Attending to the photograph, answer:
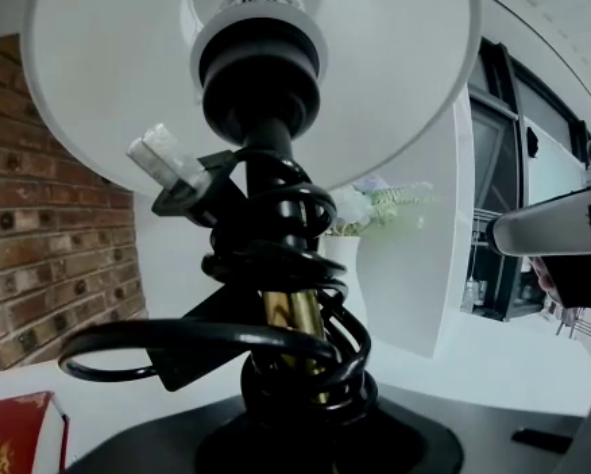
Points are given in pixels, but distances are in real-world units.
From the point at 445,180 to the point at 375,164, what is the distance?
0.213 m

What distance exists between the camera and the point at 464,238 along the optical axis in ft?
1.390

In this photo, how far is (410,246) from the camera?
29.9cm

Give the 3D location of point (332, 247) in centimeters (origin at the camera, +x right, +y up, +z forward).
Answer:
(5.3, -1.5, 28.9)

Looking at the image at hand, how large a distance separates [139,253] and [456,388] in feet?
2.970

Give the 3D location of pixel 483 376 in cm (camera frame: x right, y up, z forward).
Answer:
(29.1, -20.4, 18.9)

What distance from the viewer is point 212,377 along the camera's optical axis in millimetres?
237

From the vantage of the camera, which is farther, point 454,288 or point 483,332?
point 454,288

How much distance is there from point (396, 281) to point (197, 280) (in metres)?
0.632

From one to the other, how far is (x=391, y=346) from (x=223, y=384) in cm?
29.2

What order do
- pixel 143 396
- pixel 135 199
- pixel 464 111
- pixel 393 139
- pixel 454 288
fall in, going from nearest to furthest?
pixel 393 139, pixel 143 396, pixel 464 111, pixel 454 288, pixel 135 199

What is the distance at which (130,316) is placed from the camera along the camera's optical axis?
1.805 feet

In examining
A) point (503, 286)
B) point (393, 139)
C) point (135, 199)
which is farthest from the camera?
point (503, 286)

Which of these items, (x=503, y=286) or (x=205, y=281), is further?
(x=503, y=286)

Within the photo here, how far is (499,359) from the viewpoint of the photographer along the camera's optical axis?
215 mm

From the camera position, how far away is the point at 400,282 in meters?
0.311

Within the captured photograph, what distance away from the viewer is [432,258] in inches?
10.64

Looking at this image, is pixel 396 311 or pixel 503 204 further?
pixel 503 204

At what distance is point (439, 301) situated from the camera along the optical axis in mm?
258

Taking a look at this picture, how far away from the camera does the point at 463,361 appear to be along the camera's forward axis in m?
0.235

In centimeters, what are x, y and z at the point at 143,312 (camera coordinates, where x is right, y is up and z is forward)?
(-55.5, -24.8, 62.1)

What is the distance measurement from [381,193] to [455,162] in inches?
5.05

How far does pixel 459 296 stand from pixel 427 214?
0.334 meters
